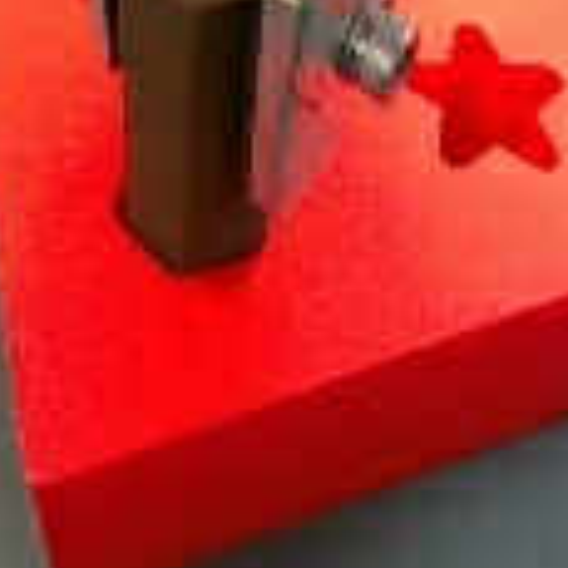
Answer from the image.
Tell me the distance from the viewpoint to the point at (175, 259).
I'd estimate 14.7cm.
Tell me the distance from the viewpoint to the peg located at (165, 116).
I'd estimate 12.9cm.
Tell me the distance from the viewpoint to the point at (170, 367).
I'd estimate 14.2cm.
Tell me the distance from the viewpoint to the point at (318, 116).
I'd estimate 12.8cm.
Tell me the distance from the viewpoint to the point at (91, 496).
I'd estimate 13.8cm.
Tell me the distance from the viewpoint to the point at (298, 446).
I'd estimate 15.8cm.
